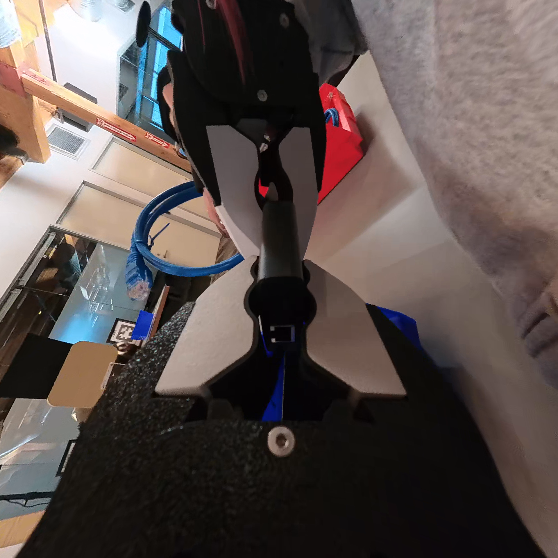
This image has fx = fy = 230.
> Camera-to-red bin at column 338, row 136 range?
approximately 39.1 centimetres
> Camera-to-spot at pixel column 357, row 32 range?
approximately 21.3 centimetres
> Camera-to-spot at pixel column 81, row 250 range?
approximately 355.0 centimetres
> Camera-to-spot at pixel column 32, row 338 range?
approximately 118.5 centimetres
> Camera-to-spot at pixel column 128, row 206 range?
approximately 414.5 centimetres
> Camera-to-pale table at column 392, row 226 range?
approximately 32.3 centimetres
> whats closer to the camera the spot at pixel column 152, row 287 or the spot at pixel column 286, row 149
the spot at pixel column 286, row 149
> What is the distance between the camera and the spot at pixel column 417, row 107?
approximately 12.2 centimetres
